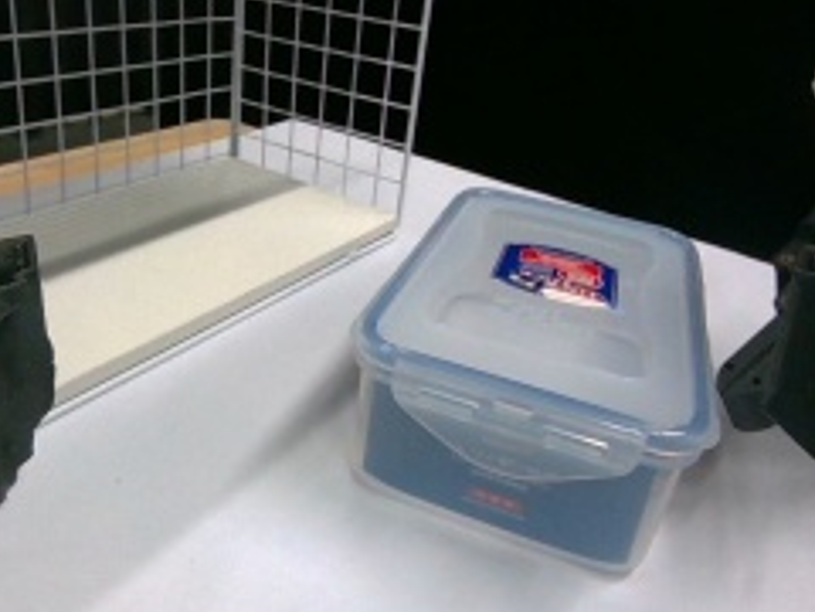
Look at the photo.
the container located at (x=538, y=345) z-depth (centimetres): 27.2
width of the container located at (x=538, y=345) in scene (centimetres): 12.5
